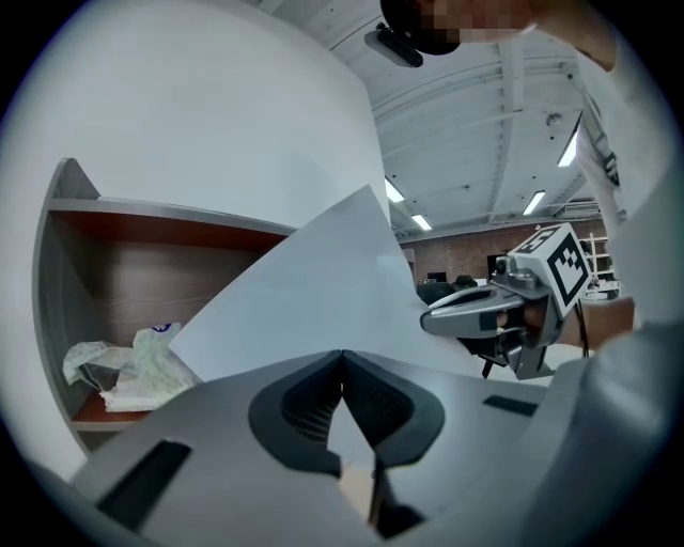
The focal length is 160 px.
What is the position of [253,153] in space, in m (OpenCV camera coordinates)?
(-0.207, -0.281, 0.302)

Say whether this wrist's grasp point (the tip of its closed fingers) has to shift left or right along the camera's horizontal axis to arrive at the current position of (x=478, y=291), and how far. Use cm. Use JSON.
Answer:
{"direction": "right", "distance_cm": 16.1}

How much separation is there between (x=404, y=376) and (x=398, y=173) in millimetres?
2973

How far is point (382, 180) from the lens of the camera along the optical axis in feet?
2.605

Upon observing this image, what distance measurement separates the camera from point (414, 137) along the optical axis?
156.4 centimetres

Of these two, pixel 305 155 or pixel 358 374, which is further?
pixel 305 155

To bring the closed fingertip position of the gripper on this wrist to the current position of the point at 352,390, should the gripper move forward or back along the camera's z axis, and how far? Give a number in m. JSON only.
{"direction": "back", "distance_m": 0.019}

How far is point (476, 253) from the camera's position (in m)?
3.789

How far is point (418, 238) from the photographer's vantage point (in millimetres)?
4880

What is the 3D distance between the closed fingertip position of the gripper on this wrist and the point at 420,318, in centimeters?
9.5

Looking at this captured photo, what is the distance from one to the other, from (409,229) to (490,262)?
248.4 centimetres

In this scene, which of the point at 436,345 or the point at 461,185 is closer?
the point at 436,345

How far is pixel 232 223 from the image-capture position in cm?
16.0

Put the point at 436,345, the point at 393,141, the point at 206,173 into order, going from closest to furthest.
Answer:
the point at 436,345, the point at 206,173, the point at 393,141

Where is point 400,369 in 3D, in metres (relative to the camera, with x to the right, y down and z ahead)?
(0.032, 0.053, 0.078)

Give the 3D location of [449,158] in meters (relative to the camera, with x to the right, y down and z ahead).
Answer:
(1.597, -1.680, 1.826)

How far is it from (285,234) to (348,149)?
24.14 inches

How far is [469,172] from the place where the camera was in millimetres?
2023

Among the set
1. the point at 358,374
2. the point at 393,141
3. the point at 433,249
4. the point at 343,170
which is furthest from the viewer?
the point at 433,249

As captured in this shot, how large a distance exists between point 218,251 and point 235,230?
0.398 ft

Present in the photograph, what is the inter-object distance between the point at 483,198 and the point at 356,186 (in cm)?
393.9

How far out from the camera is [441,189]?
2.680 m

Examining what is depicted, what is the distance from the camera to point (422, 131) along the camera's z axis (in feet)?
4.780

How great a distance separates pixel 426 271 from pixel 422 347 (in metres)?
5.365

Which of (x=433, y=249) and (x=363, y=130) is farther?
(x=433, y=249)

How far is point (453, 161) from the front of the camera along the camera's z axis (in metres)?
1.876

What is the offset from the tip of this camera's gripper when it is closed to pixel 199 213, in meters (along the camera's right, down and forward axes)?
(-0.158, -0.116, 0.022)
